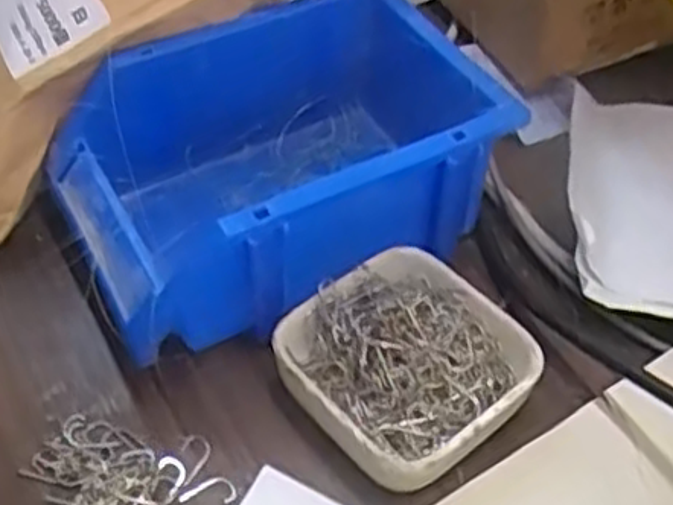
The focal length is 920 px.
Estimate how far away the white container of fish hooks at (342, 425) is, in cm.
35.9
